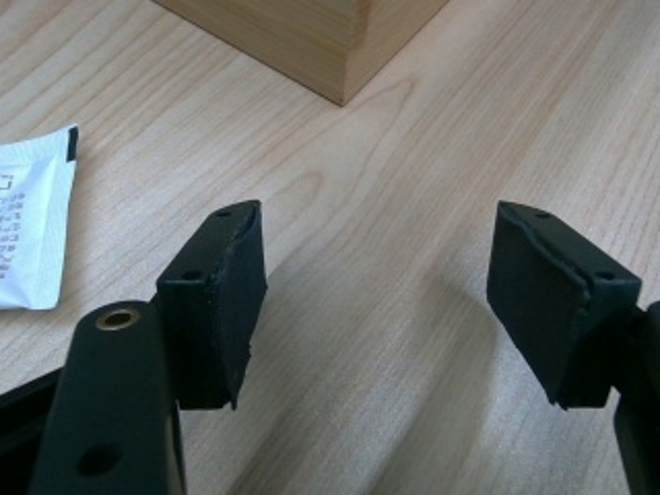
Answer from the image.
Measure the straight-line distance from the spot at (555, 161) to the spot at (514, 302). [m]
approx 0.065 m

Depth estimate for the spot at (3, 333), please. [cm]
Depth: 10.1 cm.

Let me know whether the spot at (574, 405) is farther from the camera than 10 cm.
No.

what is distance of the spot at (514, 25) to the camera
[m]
Maybe 0.158 m.

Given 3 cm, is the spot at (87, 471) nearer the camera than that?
No.

